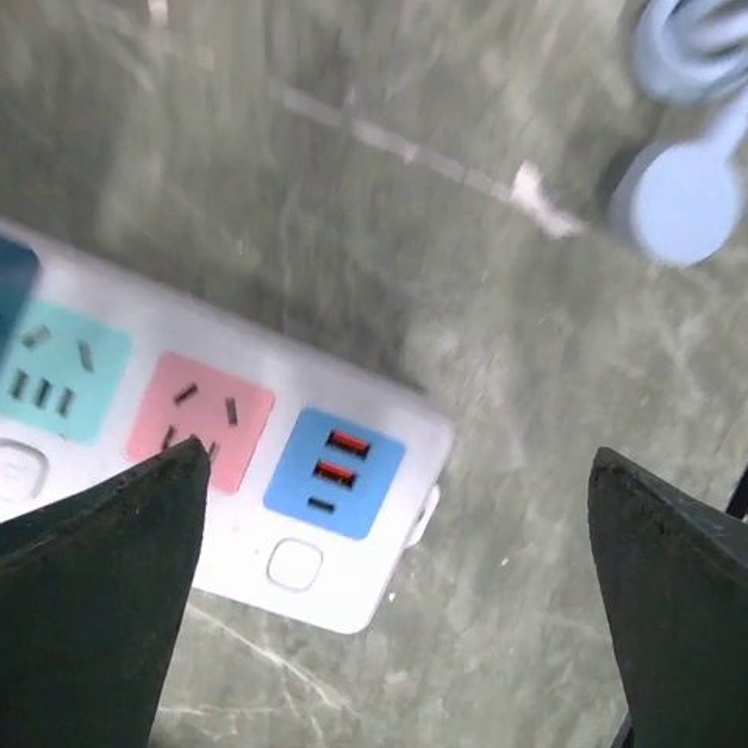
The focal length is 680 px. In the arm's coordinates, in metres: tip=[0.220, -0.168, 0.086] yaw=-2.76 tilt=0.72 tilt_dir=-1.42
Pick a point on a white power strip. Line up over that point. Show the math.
White power strip: at (136, 370)
Going straight down, the gripper lands at: (370, 402)
Offset right in the image ≈ -0.065 m
Offset up in the image ≈ 0.012 m
Image right, in the arm's axes = (cos(yaw), sin(yaw)) = (cos(-2.76), sin(-2.76)) = (-0.928, -0.372)
Image up, in the arm's axes = (-sin(yaw), cos(yaw)) = (0.372, -0.928)
Move = offset right · image right + offset up · image up = -0.065 · (-0.928, -0.372) + 0.012 · (0.372, -0.928) = (0.065, 0.013) m
Target = tip + move = (0.220, -0.168) + (0.065, 0.013) = (0.285, -0.155) m
Length of the move = √(0.065² + 0.013²) = 0.066 m
Already lined up (within 0.02 m)? 0.066 ≥ 0.02, so no
